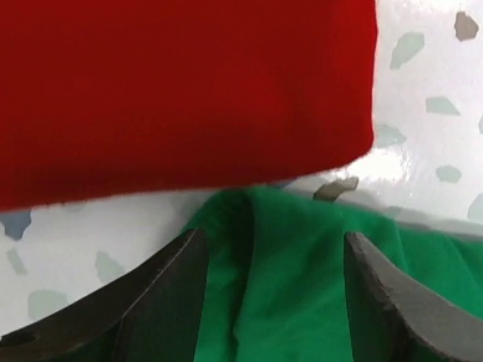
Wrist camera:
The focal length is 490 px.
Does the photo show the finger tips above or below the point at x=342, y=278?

above

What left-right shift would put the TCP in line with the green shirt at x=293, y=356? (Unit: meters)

right: 0.005m

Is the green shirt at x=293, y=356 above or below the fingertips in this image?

below

